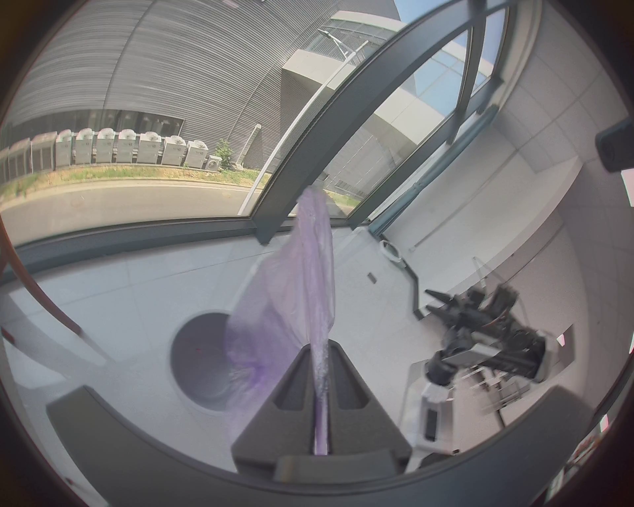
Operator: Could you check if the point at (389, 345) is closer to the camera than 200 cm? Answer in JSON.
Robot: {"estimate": true}
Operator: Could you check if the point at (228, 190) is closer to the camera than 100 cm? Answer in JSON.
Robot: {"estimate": true}
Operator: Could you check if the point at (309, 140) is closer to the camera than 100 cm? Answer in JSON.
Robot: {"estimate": true}
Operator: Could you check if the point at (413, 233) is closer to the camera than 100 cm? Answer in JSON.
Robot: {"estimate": false}
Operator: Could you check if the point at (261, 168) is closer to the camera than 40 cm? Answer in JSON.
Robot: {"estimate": false}
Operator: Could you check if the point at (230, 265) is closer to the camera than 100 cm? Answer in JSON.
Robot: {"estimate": true}
